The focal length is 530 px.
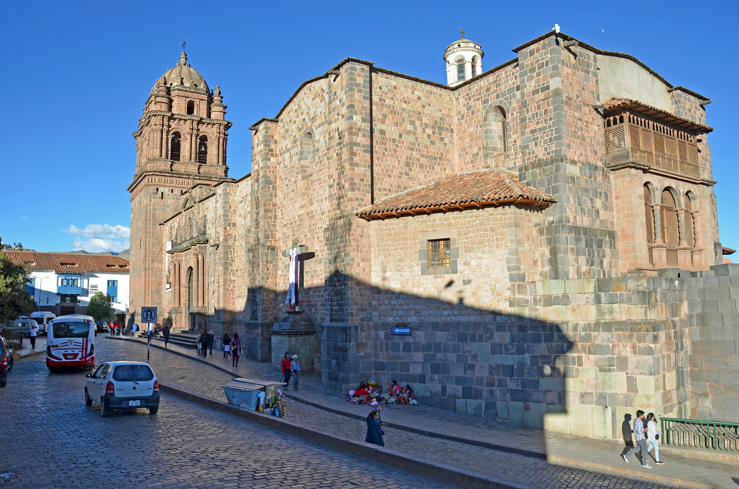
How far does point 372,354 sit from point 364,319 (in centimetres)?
122

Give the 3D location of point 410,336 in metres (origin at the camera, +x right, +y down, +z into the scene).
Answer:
(1.37, 3.08, 17.67)

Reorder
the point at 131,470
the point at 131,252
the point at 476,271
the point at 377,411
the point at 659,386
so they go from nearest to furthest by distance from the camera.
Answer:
the point at 131,470, the point at 377,411, the point at 659,386, the point at 476,271, the point at 131,252

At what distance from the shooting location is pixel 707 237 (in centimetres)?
2042

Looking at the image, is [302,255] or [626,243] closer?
[626,243]

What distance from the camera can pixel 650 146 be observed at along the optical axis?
60.1ft

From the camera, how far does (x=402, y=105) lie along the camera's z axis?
2059 cm

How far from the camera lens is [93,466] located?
31.7 ft

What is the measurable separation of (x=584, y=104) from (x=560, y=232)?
4833 millimetres

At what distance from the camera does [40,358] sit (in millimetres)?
29062

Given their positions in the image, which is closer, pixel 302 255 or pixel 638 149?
pixel 638 149

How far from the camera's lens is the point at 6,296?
98.7ft

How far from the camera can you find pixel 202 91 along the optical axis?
154 ft

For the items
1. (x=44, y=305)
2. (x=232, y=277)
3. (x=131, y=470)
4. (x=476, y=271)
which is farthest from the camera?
(x=44, y=305)

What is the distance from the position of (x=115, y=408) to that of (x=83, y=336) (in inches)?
443

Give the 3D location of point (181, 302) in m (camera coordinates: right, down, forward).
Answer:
(-14.11, 4.35, 39.56)

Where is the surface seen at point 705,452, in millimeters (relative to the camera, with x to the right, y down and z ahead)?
(7982, 4943, 12484)

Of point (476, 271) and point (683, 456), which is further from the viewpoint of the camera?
point (476, 271)

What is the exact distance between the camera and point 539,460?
11828mm

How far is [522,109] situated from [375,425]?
1224cm

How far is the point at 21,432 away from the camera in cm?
1222

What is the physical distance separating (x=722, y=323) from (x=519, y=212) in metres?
6.71

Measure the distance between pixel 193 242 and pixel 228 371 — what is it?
15.5 m
